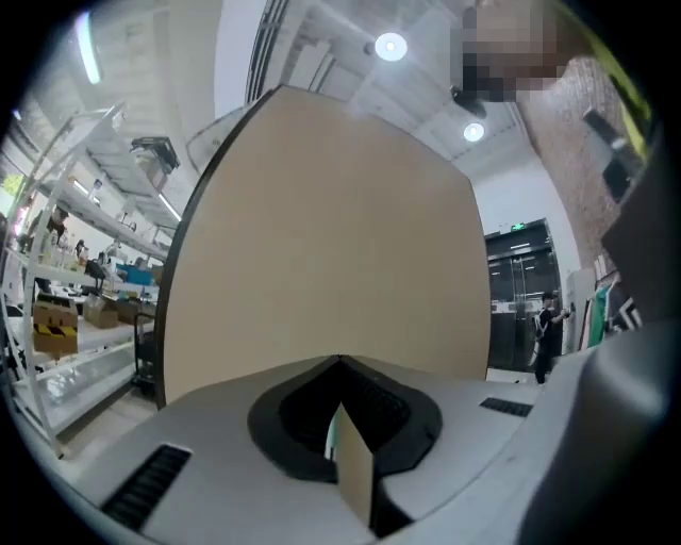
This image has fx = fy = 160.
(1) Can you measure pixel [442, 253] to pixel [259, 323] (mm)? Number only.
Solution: 454
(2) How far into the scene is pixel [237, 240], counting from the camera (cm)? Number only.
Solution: 23
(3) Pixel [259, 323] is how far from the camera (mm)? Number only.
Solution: 220
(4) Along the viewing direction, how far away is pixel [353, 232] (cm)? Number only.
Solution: 30
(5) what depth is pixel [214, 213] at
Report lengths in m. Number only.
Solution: 0.22
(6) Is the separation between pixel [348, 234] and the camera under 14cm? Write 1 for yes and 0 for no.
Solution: 0
